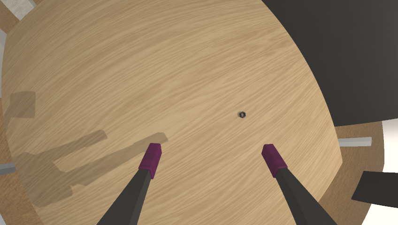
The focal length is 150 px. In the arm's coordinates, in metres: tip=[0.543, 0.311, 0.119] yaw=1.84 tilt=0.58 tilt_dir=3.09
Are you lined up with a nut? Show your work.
Nut: pixel (244, 115)
Where the gripper would land: (194, 143)
Error right in the image: about 0.085 m
Error up in the image: about 0.047 m
Image right, in the arm's axes = (cos(yaw), sin(yaw)) = (cos(1.84), sin(1.84)) = (-0.266, 0.964)
Image up, in the arm's axes = (-sin(yaw), cos(yaw)) = (-0.964, -0.266)
Move = error right * image right + error up * image up = 0.085 * (-0.266, 0.964) + 0.047 * (-0.964, -0.266) = (-0.068, 0.069) m
New position = tip + move = (0.543, 0.311) + (-0.068, 0.069) = (0.475, 0.380) m
Distance to move = sqrt((-0.068)^2 + 0.069^2) = 0.097 m
Lined up (within 0.02 m)? 0.097 >= 0.02, so no
